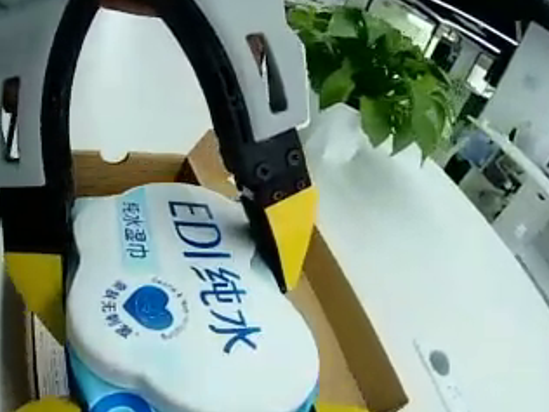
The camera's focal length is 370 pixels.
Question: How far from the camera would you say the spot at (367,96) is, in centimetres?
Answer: about 57.6 centimetres

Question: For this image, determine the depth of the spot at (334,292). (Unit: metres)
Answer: about 0.387 metres

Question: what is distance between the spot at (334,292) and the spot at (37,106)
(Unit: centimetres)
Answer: about 35.0 centimetres

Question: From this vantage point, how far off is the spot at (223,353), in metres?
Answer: about 0.091 metres

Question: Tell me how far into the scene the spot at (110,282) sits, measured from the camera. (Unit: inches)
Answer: about 3.8 inches

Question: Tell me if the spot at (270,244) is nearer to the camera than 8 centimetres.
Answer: nope

